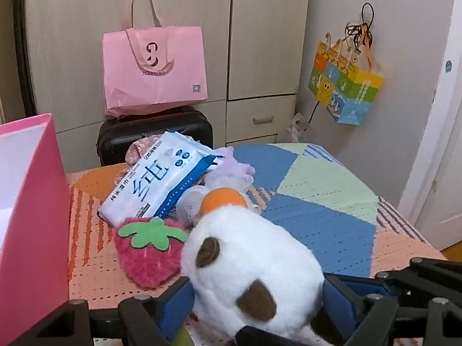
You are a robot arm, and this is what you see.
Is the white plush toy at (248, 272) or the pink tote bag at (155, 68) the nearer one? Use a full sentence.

When the white plush toy at (248, 272) and the pink tote bag at (155, 68) are compared by distance to the camera, the closer is the white plush toy.

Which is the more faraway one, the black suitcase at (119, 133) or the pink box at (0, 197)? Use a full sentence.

Of the pair the black suitcase at (119, 133) and the pink box at (0, 197), the one farther out is the black suitcase.

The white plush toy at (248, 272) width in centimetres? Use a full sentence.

For the white plush toy at (248, 272), the width is 7.6 cm.

